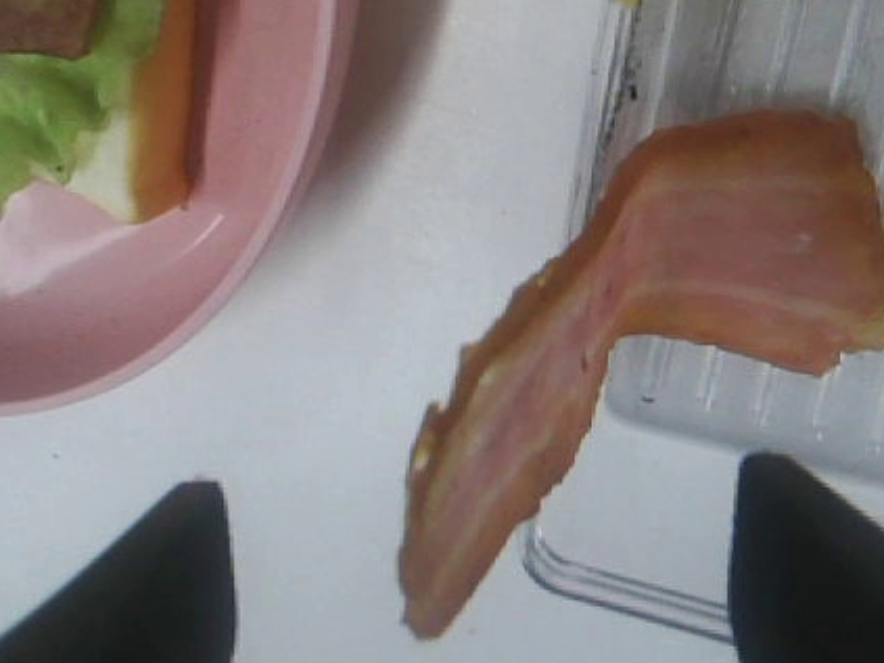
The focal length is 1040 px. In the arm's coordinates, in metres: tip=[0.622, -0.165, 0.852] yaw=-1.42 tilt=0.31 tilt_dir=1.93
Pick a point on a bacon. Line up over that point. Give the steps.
Bacon: at (734, 235)
Going straight down, the gripper lands at: (499, 463)
Gap right in the picture ≈ 0.025 m
Gap up in the picture ≈ 0.006 m
Picture right, in the arm's axes = (cos(yaw), sin(yaw)) = (cos(-1.42), sin(-1.42)) = (0.150, -0.989)
Picture up, in the arm's axes = (-sin(yaw), cos(yaw)) = (0.989, 0.150)
Move = gap right * picture right + gap up * picture up = 0.025 * (0.150, -0.989) + 0.006 * (0.989, 0.150) = (0.010, -0.024) m
Goal = tip + move = (0.622, -0.165) + (0.010, -0.024) = (0.632, -0.189) m
Distance to move = sqrt(0.010^2 + (-0.024)^2) = 0.026 m
Lined up already (within 0.02 m)? 0.026 >= 0.02, so no
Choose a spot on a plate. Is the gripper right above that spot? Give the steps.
Plate: at (36, 308)
Going straight down, the gripper lands at: (499, 463)
Gap right in the picture ≈ -0.128 m
Gap up in the picture ≈ -0.030 m (measured parallel to the ground, though from here the point appears above the landing spot)
Picture right, in the arm's axes = (cos(yaw), sin(yaw)) = (cos(-1.42), sin(-1.42)) = (0.150, -0.989)
Picture up, in the arm's axes = (-sin(yaw), cos(yaw)) = (0.989, 0.150)
Move = gap right * picture right + gap up * picture up = -0.128 * (0.150, -0.989) + (-0.030) * (0.989, 0.150) = (-0.049, 0.122) m
Goal = tip + move = (0.622, -0.165) + (-0.049, 0.122) = (0.573, -0.043) m
Distance to move = sqrt((-0.049)^2 + 0.122^2) = 0.131 m
Lined up (within 0.02 m)? 0.131 >= 0.02, so no
